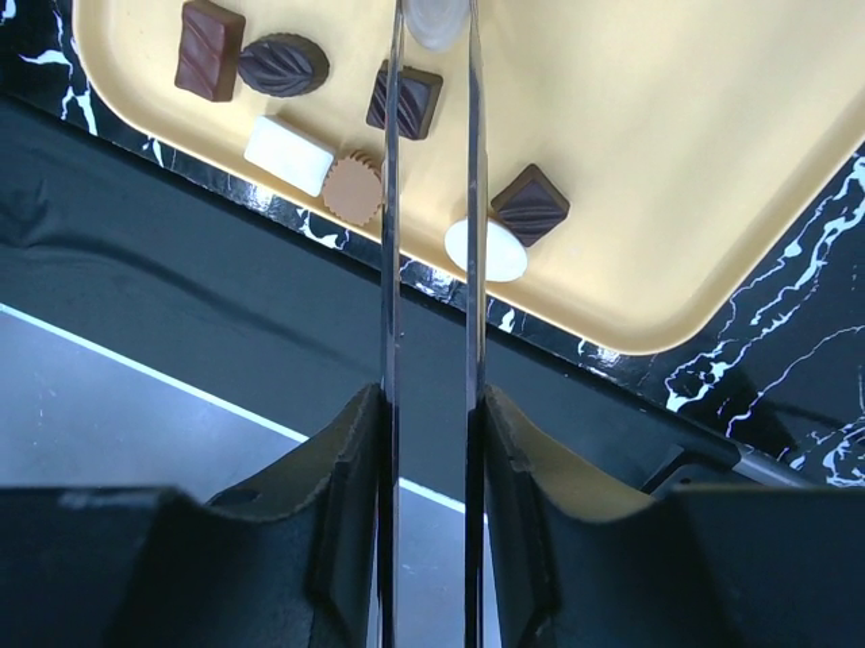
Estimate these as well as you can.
**After turning the image 90 degrees counterclockwise, is the dark square chocolate at (x=422, y=87) above or below the dark ridged chocolate at (x=284, y=66)?
(A) above
(B) below**
(A) above

**Which direction, left or right from the camera's perspective, does the dark square chocolate at (x=422, y=87) travel if someone pushes it directly toward the dark ridged chocolate at (x=284, y=66)?
(A) right
(B) left**
(B) left

